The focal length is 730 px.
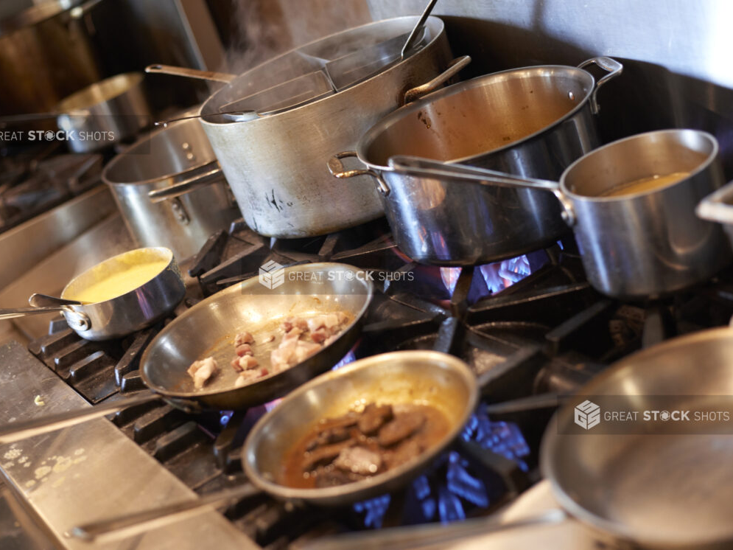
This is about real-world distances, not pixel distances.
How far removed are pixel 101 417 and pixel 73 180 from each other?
4.72ft

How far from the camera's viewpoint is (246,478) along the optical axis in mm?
959

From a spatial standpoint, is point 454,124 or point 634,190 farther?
point 454,124

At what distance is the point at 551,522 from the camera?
2.14ft

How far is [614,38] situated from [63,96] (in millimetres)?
2314

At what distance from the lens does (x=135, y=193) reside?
5.83 feet

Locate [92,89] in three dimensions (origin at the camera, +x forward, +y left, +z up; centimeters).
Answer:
(277, 105, 71)

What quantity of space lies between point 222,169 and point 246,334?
502mm

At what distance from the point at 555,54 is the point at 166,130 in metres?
1.26

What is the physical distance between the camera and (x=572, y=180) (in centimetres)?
94

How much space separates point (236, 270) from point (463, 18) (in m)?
0.72

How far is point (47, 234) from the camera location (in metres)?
2.31

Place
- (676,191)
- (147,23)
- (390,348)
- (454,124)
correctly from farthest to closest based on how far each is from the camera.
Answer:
1. (147,23)
2. (454,124)
3. (390,348)
4. (676,191)

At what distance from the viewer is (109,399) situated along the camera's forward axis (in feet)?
4.11

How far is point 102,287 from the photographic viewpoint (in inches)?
61.6

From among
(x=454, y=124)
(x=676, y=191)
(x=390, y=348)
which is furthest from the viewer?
(x=454, y=124)

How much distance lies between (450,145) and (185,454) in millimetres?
721

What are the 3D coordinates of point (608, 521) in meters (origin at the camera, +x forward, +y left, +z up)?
(0.66, -0.22, -0.22)

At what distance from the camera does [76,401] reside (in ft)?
4.14

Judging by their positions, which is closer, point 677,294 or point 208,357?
point 677,294

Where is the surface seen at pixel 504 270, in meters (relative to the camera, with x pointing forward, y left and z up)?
(1.23, -0.23, 0.01)

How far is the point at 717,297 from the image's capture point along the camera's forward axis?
90cm

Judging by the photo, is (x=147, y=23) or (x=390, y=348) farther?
(x=147, y=23)
